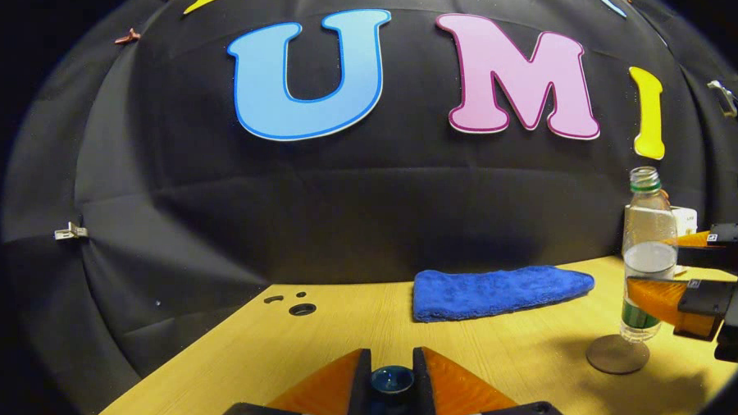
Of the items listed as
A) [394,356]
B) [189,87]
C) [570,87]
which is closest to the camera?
[394,356]

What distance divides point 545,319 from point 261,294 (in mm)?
593

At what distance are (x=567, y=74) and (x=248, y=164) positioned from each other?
0.68 meters

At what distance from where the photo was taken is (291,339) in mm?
339

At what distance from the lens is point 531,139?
0.41 m

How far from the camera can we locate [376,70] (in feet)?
1.34

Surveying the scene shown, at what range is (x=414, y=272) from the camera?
20.95 inches

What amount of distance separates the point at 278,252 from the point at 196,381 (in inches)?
14.67

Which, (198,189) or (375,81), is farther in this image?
(198,189)

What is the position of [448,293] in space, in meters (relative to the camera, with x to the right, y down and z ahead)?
(0.142, 0.174, 0.429)

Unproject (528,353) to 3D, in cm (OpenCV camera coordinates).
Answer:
(19.7, 20.3, 22.8)

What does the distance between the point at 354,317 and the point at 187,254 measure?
1.444 feet

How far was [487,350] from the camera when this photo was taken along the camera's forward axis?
0.851 ft

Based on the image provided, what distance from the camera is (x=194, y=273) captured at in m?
0.52

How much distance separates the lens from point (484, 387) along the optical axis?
0.259 feet

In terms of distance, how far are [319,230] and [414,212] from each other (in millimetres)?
192

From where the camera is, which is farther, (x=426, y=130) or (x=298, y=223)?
(x=298, y=223)

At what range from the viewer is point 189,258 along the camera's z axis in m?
0.51

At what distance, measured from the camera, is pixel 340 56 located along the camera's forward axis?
40.3cm

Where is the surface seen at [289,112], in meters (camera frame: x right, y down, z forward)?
(-0.142, -0.193, 0.422)

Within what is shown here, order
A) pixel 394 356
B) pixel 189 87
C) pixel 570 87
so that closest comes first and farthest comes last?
pixel 394 356
pixel 570 87
pixel 189 87

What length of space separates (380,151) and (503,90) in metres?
0.27

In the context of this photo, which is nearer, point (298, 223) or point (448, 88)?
point (448, 88)
